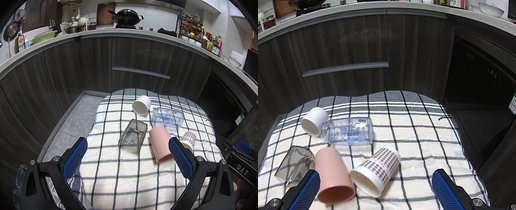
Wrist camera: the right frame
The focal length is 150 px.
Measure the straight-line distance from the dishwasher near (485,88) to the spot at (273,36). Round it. They're about 125 cm apart.
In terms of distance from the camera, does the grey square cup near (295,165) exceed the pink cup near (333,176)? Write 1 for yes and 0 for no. 1
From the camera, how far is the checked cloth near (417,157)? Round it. 34 cm or so.
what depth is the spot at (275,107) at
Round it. About 106 cm from the camera.
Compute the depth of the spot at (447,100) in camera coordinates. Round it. 103 cm, roughly.
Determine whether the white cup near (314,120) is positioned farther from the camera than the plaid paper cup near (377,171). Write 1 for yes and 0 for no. 1
